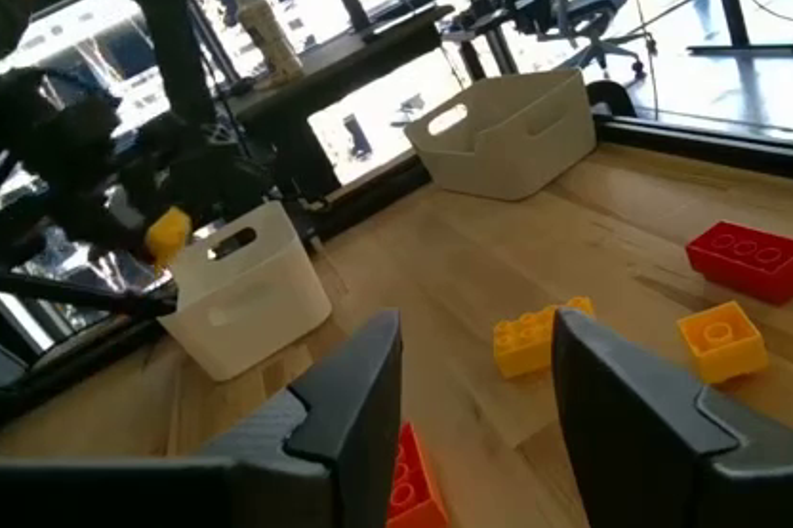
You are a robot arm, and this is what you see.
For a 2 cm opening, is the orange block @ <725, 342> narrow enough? no
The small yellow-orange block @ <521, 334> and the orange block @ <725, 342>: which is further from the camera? the small yellow-orange block
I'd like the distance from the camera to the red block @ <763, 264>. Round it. approx. 34 cm
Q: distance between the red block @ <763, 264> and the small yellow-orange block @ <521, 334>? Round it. approx. 14 cm
